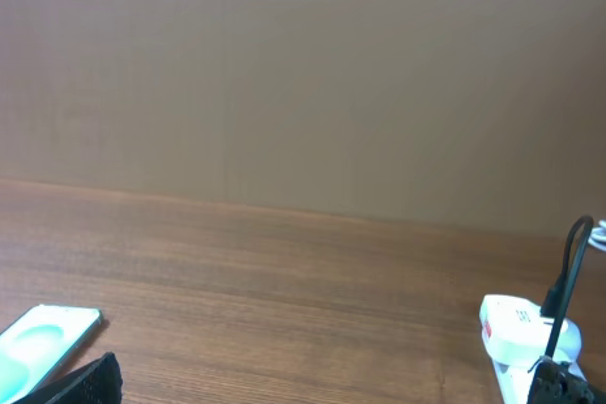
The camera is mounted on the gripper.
1. Quick one: lateral offset from the jaws to the phone located at (15, 364)?
9.5 inches left
2. What's the z-distance of the phone located at (15, 364) from the camera?
Approximately 12.8 inches
